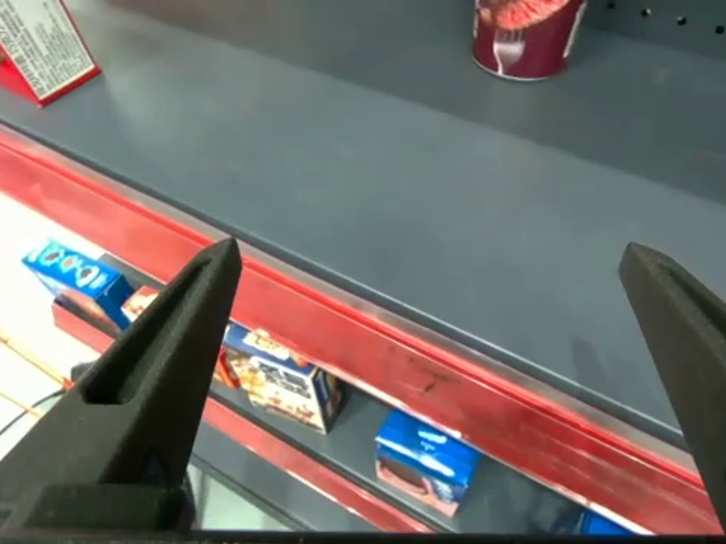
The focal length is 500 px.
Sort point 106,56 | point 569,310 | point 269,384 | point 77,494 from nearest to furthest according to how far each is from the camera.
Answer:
point 77,494 < point 569,310 < point 106,56 < point 269,384

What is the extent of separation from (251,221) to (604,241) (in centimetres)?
19.8

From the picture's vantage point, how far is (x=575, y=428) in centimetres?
21.2

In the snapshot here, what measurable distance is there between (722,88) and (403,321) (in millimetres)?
320

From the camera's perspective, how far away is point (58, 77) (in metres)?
0.34

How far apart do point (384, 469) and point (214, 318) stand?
45.3cm

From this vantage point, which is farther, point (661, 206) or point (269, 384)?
point (269, 384)

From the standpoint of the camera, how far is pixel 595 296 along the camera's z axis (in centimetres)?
24.7

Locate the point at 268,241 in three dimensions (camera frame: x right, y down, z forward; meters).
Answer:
(-0.051, -0.017, 0.272)

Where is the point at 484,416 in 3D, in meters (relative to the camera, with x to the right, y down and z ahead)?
(0.059, 0.070, 0.236)

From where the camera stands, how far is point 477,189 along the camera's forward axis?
11.38 inches

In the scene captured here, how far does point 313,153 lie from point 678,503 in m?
0.27

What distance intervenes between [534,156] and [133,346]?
10.86 inches

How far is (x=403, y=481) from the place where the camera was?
1.667 ft

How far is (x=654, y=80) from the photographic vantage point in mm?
353

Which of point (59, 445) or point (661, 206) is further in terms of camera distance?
point (661, 206)

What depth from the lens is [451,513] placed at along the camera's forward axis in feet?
1.66

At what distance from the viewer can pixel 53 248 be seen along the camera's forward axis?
2.265 ft

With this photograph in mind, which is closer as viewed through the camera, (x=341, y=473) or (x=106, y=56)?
(x=106, y=56)

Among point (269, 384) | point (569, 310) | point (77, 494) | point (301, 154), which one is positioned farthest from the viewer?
point (269, 384)

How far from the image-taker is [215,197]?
0.957 ft

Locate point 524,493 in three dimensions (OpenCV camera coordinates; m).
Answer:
(0.175, 0.242, 0.522)

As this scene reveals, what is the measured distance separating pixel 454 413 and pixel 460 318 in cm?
4.9
